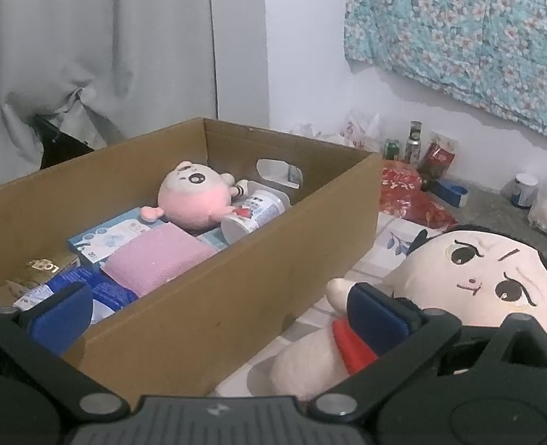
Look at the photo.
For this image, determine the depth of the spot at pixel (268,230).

30.4 cm

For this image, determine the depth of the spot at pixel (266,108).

141.2 cm

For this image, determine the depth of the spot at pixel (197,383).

28.1 cm

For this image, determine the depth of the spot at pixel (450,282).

25.4 cm

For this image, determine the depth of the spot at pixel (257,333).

32.3 cm

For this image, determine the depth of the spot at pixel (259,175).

55.1 cm

